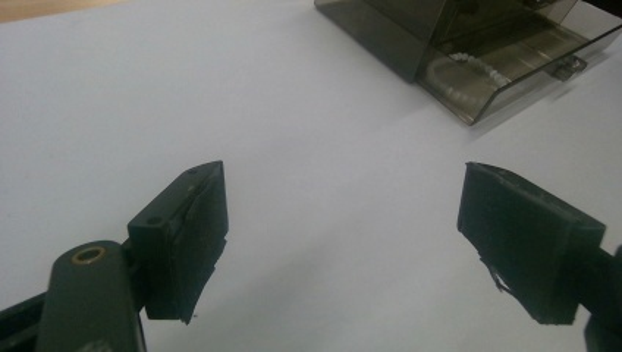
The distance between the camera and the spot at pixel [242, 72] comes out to 0.236 m.
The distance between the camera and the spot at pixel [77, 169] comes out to 0.169 m.
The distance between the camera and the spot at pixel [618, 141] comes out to 0.236 m.
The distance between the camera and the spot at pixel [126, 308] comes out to 0.049 m.
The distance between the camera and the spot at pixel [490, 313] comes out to 0.147 m.
